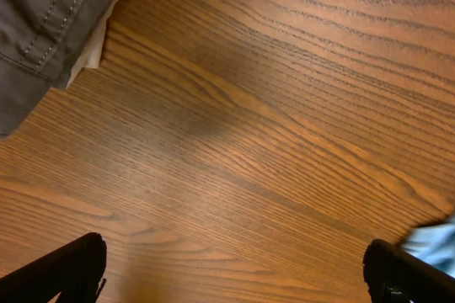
<question>Need the left-right offset of the grey garment near (27,34) wrt the fingertips.
A) 9 centimeters right
B) 9 centimeters left</question>
<answer>B</answer>
<question>How far forward is the grey garment near (27,34), measured from the fingertips along where the gripper points?
A) 3 centimeters
B) 2 centimeters
C) 11 centimeters
D) 6 centimeters</question>
<answer>D</answer>
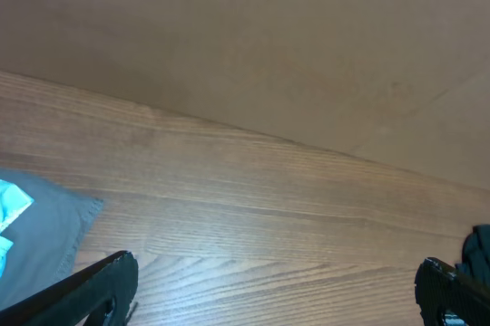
<question>Need the left-right offset of the grey garment near (46,232) wrt the fingertips.
A) 26 centimeters right
B) 26 centimeters left</question>
<answer>B</answer>
<question>How far forward is the grey garment near (46,232), measured from the fingertips along where the gripper points?
A) 5 centimeters
B) 10 centimeters
C) 36 centimeters
D) 19 centimeters</question>
<answer>D</answer>
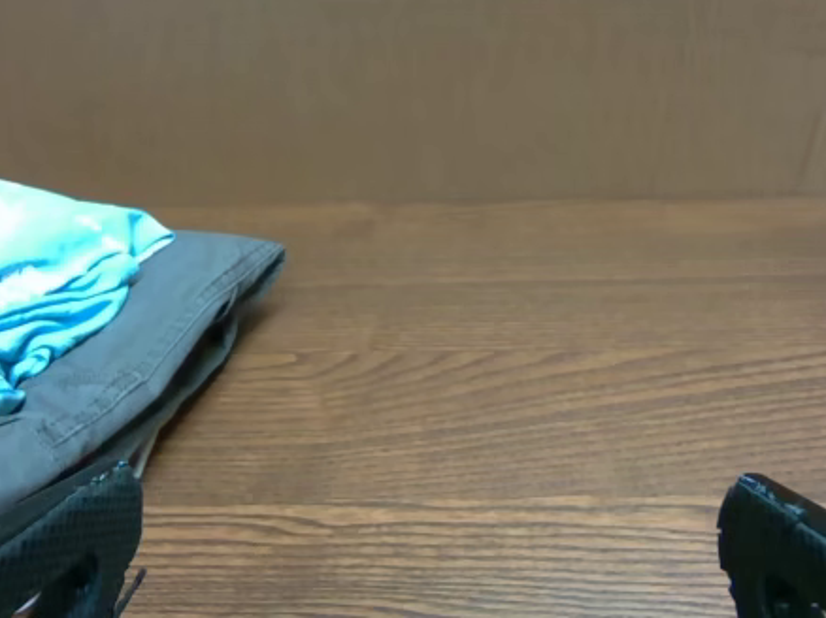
<question>Need the left-right offset of the grey garment near (129,374) wrt the fingertips.
A) 15 centimeters right
B) 15 centimeters left</question>
<answer>B</answer>
<question>How far forward is the grey garment near (129,374), measured from the fingertips along where the gripper points?
A) 29 centimeters
B) 17 centimeters</question>
<answer>B</answer>
